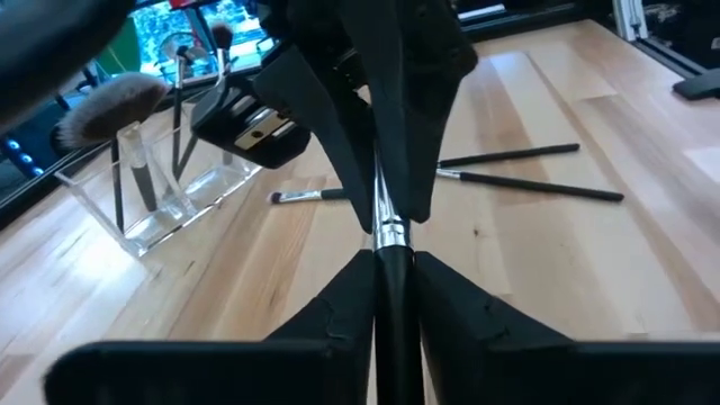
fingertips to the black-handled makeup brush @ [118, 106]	24.5 cm.
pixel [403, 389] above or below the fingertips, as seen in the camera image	Below.
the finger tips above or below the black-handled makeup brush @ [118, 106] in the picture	Below.
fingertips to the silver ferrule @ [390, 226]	1.3 cm.
